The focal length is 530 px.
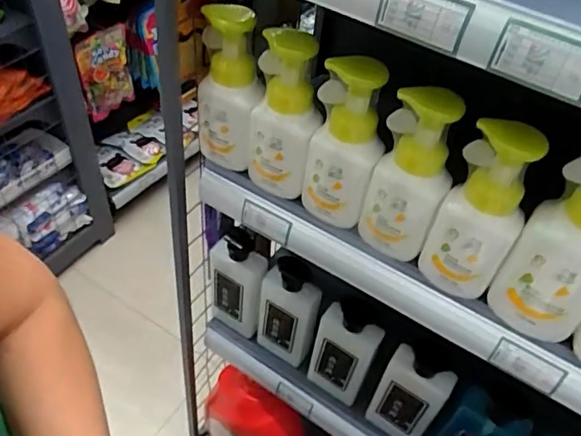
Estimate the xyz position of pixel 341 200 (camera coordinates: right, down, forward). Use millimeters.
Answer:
(55, -19, 571)

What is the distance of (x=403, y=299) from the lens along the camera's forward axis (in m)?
0.564

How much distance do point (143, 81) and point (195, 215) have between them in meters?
1.093

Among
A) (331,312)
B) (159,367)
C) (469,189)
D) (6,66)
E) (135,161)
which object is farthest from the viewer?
(135,161)

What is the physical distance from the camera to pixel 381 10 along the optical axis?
42.4 cm

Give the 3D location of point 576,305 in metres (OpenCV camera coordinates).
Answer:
(0.256, 0.079, 0.475)

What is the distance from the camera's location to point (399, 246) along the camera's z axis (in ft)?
1.851

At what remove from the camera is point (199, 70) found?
2.008 feet

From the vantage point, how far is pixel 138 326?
1557 mm

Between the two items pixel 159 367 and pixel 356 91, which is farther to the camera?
pixel 159 367

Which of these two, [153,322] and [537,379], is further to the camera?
[153,322]

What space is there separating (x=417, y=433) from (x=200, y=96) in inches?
21.69

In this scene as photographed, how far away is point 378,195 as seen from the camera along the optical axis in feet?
1.756

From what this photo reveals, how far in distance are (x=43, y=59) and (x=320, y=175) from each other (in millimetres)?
947

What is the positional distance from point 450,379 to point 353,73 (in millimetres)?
400

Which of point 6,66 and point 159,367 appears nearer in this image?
point 6,66

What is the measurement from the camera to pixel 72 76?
1.363m

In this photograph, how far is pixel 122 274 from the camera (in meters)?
1.650

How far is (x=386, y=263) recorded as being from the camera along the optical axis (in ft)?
1.863

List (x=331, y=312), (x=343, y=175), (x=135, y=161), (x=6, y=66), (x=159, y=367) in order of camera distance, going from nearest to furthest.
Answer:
(x=343, y=175)
(x=331, y=312)
(x=6, y=66)
(x=159, y=367)
(x=135, y=161)

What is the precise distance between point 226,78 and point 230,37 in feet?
0.163

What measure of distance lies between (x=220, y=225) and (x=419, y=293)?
0.368 m

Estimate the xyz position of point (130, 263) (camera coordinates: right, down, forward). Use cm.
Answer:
(-50.4, 14.3, 167.0)
